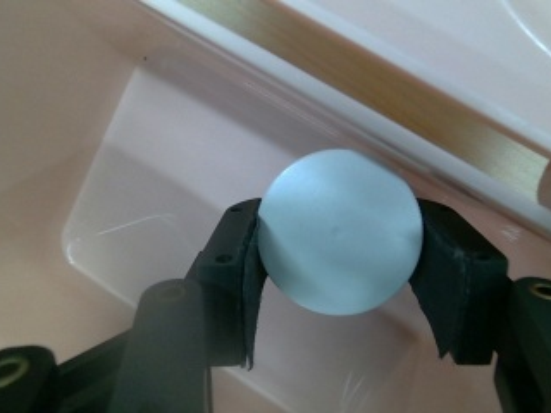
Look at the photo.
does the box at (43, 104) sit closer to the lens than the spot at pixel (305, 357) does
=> Yes
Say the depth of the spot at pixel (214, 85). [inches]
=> 7.8 in
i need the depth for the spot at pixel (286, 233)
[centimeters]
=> 9.0 cm
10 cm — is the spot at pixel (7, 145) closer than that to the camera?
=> No
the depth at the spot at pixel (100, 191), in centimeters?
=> 22.3 cm
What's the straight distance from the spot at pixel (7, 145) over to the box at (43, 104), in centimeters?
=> 2.4 cm
